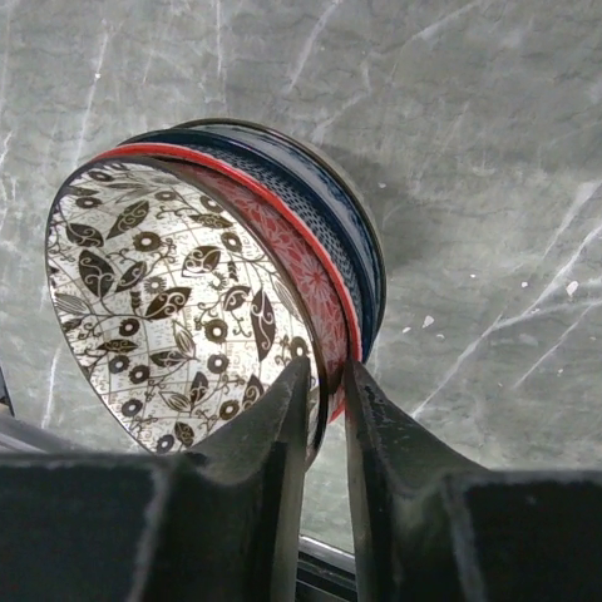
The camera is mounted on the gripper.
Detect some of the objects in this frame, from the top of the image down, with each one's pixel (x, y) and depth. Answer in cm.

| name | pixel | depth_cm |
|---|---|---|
| dark blue patterned bowl | [299, 196] | 13.9 |
| red patterned bowl | [316, 287] | 13.3 |

